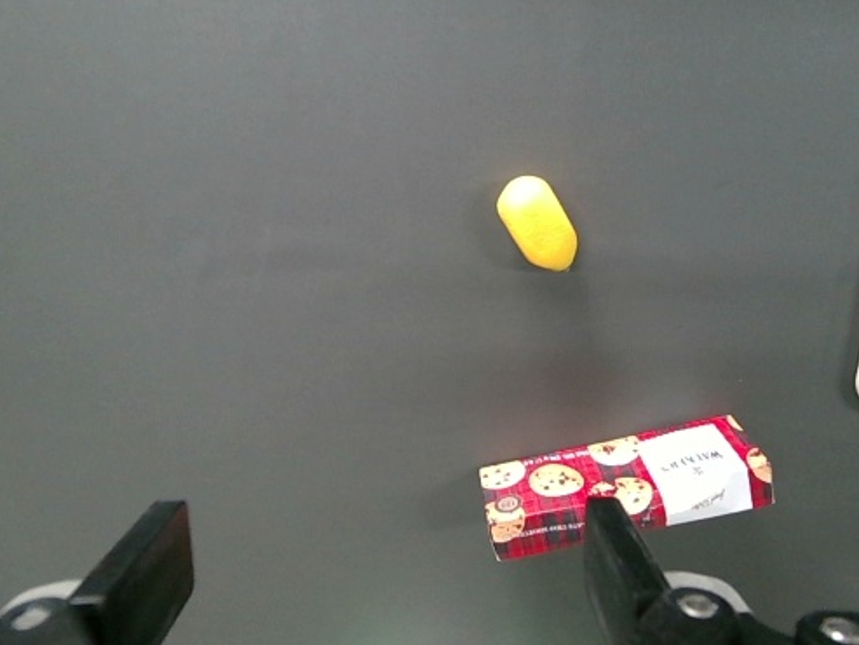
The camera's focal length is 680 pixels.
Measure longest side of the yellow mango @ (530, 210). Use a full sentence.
The physical length of the yellow mango @ (530, 210) comes to roughly 8.4 cm.

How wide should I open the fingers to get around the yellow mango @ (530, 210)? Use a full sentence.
From the image, the width of the yellow mango @ (530, 210) is estimated at 4.4 cm.

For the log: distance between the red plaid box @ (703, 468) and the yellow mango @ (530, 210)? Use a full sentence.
The 3D distance between the red plaid box @ (703, 468) and the yellow mango @ (530, 210) comes to 25.6 cm.

